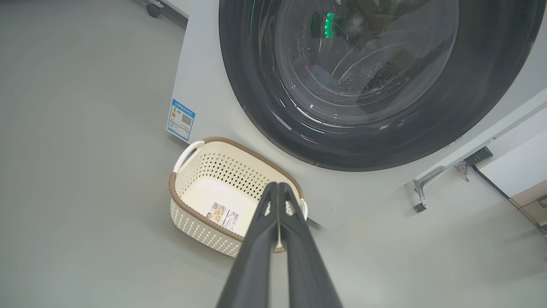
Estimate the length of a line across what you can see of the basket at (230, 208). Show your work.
Physical span: about 22.7 cm
Edge pixels: (210, 247), (260, 155)
Span in the image = sqrt((260 - 210)^2 + (247 - 155)^2) = 105 px
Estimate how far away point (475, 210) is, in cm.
151.2
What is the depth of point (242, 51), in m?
0.39
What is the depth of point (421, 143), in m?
0.37
